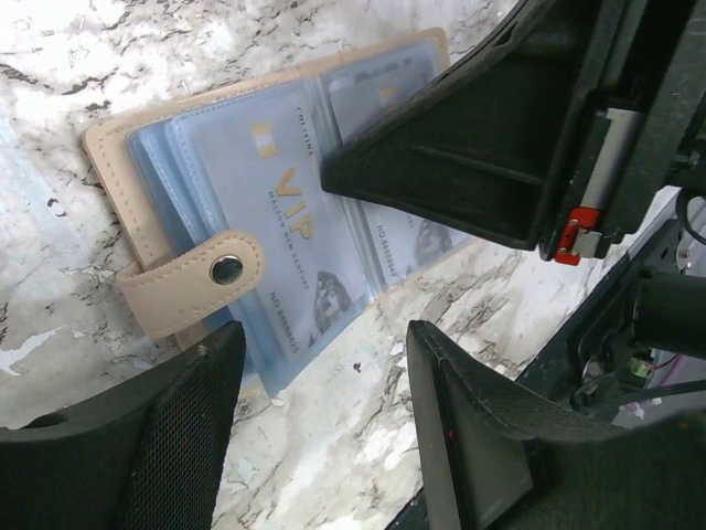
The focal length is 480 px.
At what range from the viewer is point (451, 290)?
253 millimetres

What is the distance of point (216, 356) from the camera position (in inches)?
4.51

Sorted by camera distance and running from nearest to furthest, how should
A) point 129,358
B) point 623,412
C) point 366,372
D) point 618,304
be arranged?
point 129,358 < point 366,372 < point 618,304 < point 623,412

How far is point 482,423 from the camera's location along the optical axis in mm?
72

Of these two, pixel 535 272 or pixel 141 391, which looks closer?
pixel 141 391

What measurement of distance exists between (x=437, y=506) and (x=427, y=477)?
0.012m

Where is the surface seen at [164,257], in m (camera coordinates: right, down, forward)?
(-0.062, -0.002, 0.157)

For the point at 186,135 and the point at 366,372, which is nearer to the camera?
the point at 186,135

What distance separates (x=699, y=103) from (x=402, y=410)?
0.175 meters

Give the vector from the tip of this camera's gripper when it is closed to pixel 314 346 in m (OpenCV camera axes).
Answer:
(-0.007, 0.012, 0.043)

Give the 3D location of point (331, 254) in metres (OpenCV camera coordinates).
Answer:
(-0.009, -0.004, 0.192)

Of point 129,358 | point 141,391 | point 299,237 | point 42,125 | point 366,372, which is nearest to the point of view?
point 141,391

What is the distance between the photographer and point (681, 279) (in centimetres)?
36.2

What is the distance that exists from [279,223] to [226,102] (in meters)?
0.044

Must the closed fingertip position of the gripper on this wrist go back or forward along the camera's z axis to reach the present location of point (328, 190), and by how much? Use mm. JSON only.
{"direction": "forward", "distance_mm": 36}

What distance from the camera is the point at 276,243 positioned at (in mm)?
173

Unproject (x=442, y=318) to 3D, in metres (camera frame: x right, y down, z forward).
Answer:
(0.047, 0.028, 0.251)

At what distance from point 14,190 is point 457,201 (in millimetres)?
137

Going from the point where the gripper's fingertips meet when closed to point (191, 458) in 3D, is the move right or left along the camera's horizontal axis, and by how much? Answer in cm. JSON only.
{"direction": "left", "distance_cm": 2.4}

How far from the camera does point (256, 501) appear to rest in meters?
0.191

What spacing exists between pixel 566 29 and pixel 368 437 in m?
0.183

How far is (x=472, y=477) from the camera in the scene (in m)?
0.077

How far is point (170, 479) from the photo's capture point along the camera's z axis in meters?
0.084

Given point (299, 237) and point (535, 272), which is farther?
point (535, 272)

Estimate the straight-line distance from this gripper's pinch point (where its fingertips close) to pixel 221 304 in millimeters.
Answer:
34

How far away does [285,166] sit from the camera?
0.173 metres

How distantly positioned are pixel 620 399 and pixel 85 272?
0.395 m
